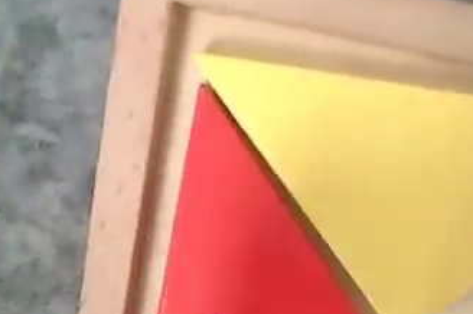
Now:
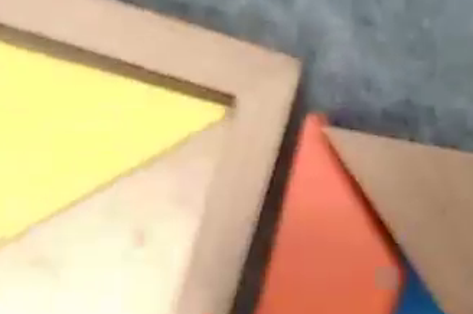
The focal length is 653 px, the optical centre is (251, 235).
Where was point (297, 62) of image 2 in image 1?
out of view
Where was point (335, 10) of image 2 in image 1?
out of view
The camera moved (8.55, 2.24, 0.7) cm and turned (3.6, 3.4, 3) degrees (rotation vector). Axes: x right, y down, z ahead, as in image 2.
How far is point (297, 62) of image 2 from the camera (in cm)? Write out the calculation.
Match in image 1: out of view, so can't triangulate
Estimated depth ≈ 12.0 cm
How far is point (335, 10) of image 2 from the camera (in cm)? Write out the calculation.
Match in image 1: out of view, so can't triangulate
Estimated depth ≈ 12.7 cm
